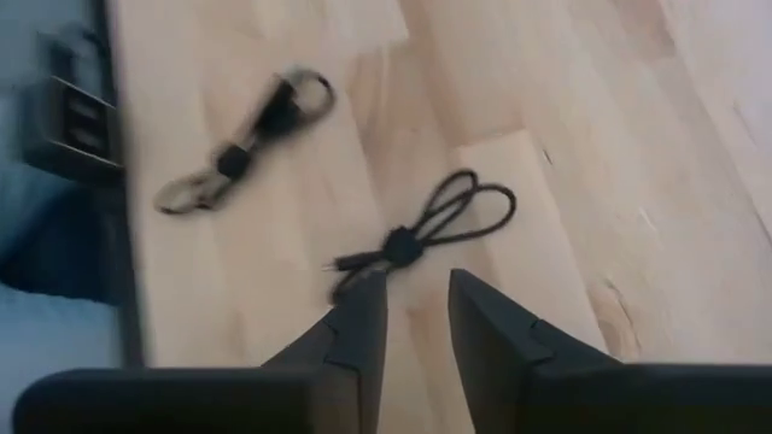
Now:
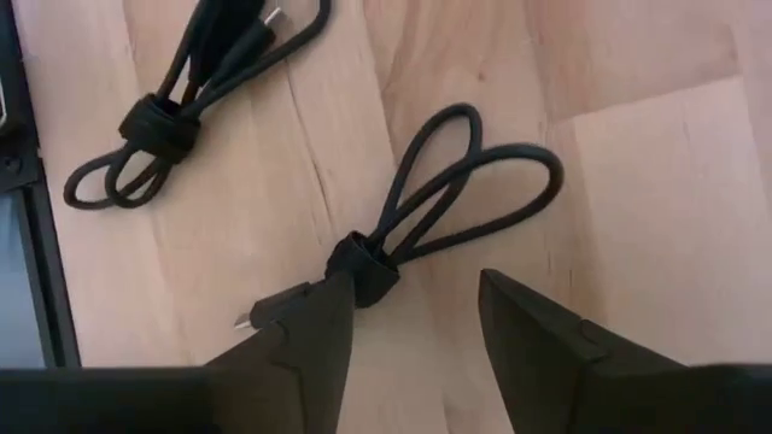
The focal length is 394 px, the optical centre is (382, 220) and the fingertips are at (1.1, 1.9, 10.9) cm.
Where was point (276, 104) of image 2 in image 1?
[301, 150]
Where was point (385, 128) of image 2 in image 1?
[366, 163]
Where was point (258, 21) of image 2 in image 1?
[292, 102]
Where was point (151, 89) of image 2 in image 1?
[224, 140]
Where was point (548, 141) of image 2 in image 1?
[449, 162]
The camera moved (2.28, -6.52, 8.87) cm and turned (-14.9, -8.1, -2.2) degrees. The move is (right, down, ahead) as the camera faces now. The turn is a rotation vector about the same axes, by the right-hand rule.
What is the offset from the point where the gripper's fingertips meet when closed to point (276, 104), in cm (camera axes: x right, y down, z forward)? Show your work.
Match in image 1: (301, 150)
Lens distortion: small
Corrected for the turn = (301, 150) rotated by (14.9, 8.1, 2.2) degrees = (359, 37)
Shift in x = 359 - 276 = 83 px
Pixels from centre = 359 - 382 = -23 px
Depth = (focal length · move right - pixels from centre · move ahead) / shift = (394 · 2.28 - (-23) · 8.87) / 83 = (898.32 - (-204.01)) / 83 = 1102.33 / 83 = 13.3 cm
Right of the camera = (x - centre x) · depth / focal length = (276 - 382) · 13.3 / 394 = -3.6 cm
Down from the camera = (y - centre y) · depth / focal length = (104 - 220) · 13.3 / 394 = -3.9 cm
Offset = (right, down, depth) - fingertips = (-3.6, -3.9, 13.3) - (1.1, 1.9, 10.9) = (-4.7, -5.8, 2.4) cm
Would closing now pinch that exact spot? no
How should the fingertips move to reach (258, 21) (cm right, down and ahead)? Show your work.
Match in image 1: (292, 102)
Lens distortion: small
Corrected for the turn = (292, 102) rotated by (14.9, 8.1, 2.2) degrees = (349, -21)
Shift in x = 349 - 258 = 91 px
Pixels from centre = 349 - 382 = -33 px
Depth = (focal length · move right - pixels from centre · move ahead) / shift = (394 · 2.28 - (-33) · 8.87) / 91 = (898.32 - (-292.71)) / 91 = 1191.03 / 91 = 13.1 cm
Right of the camera = (x - centre x) · depth / focal length = (258 - 382) · 13.1 / 394 = -4.1 cm
Down from the camera = (y - centre y) · depth / focal length = (21 - 220) · 13.1 / 394 = -6.6 cm
Offset = (right, down, depth) - fingertips = (-4.1, -6.6, 13.1) - (1.1, 1.9, 10.9) = (-5.2, -8.5, 2.2) cm
Would closing now pinch that exact spot? no
